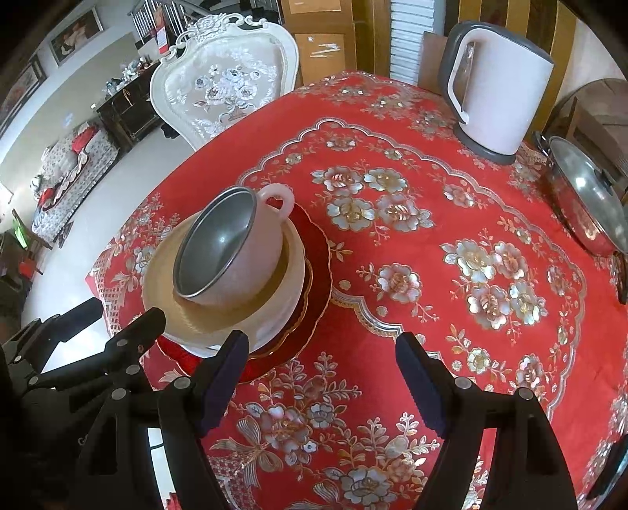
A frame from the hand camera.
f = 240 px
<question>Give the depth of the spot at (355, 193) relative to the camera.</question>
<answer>30.8 centimetres.</answer>
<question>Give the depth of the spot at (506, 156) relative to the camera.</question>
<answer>30.8 centimetres.</answer>
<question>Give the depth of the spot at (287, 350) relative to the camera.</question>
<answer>18.7 centimetres.</answer>
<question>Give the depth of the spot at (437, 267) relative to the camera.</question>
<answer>25.3 centimetres.</answer>
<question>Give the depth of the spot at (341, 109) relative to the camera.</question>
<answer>41.3 centimetres.</answer>
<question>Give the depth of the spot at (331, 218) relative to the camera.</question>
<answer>29.5 centimetres.</answer>
